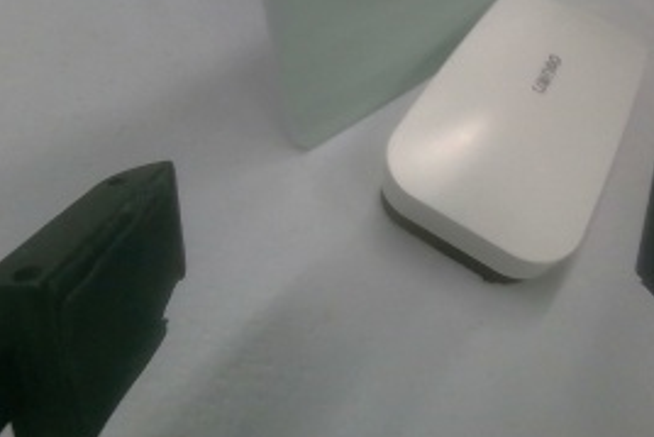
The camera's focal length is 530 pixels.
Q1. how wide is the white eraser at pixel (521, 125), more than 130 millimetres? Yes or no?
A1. no

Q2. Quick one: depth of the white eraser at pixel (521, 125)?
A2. 170 millimetres

